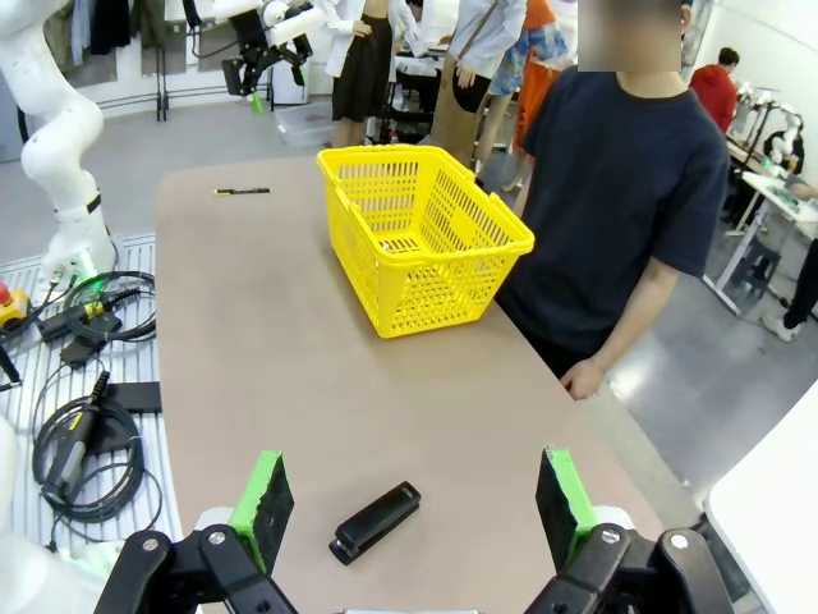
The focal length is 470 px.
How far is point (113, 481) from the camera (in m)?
0.61
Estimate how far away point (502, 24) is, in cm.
176.8
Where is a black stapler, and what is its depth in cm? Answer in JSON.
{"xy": [373, 519], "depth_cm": 48.2}
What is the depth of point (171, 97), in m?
3.44
